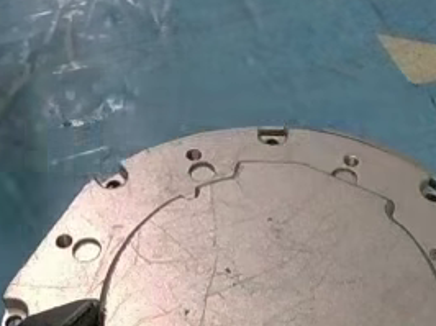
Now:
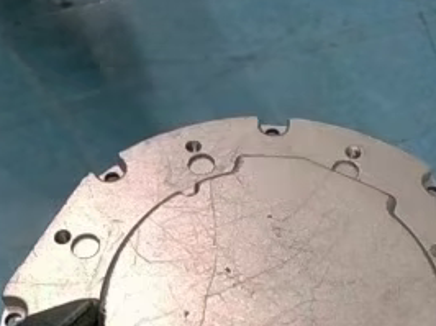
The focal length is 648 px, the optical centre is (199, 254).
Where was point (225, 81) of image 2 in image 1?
hidden
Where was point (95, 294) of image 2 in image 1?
moved
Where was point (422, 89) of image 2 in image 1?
out of view
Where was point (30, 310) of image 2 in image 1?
on the gripper
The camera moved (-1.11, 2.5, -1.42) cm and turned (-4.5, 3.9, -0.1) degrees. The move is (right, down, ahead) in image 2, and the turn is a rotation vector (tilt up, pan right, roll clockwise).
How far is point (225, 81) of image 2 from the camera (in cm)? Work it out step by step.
In image 1: hidden, so can't triangulate
Depth by eye ≈ 19.0 cm
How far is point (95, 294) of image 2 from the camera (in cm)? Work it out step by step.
In image 1: it moved, so can't triangulate
Depth by eye ≈ 10.6 cm
